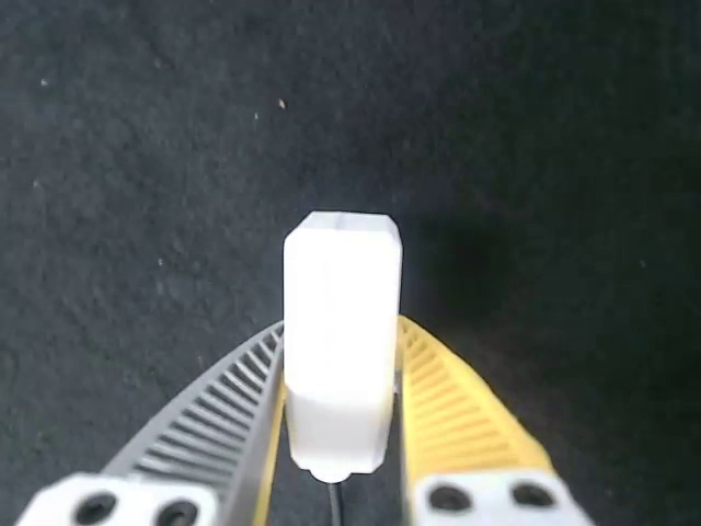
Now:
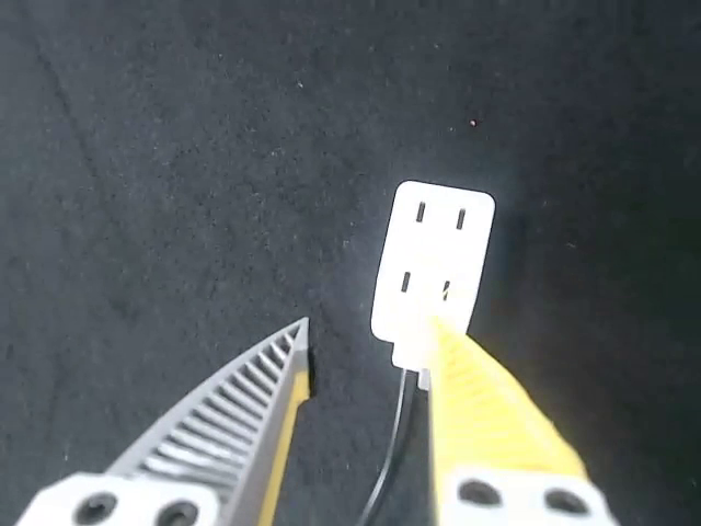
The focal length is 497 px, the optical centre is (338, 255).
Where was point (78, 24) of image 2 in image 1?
out of view
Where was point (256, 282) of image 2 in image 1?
[64, 353]
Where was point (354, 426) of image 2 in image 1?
hidden
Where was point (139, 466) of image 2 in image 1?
on the gripper
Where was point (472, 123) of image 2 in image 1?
[281, 104]
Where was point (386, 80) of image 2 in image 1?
[155, 59]
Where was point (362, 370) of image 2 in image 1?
hidden
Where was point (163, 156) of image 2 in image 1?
out of view
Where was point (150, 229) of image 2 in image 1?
out of view
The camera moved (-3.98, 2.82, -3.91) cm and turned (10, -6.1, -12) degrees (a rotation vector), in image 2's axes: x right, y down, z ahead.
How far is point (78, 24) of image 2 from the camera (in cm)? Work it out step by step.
In image 1: out of view, so can't triangulate
Depth by eye ≈ 20.9 cm
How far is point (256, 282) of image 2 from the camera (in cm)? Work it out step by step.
In image 1: (64, 353)
Lens distortion: small
With the camera's turn undone = (64, 353) rotated by (-10, 6.1, 12) degrees = (97, 384)
Disparity in x = 97 − 256 = -159 px
Pixels from centre = 97 − 338 = -241 px
Depth = (focal length × move right − pixels from centre × move ahead) ÷ disparity = (497 × (-3.98) − (-241) × (-3.91)) ÷ (-159) = (-1978.06 − 942.31) ÷ (-159) = -2920.37 ÷ (-159) = 18.4 cm
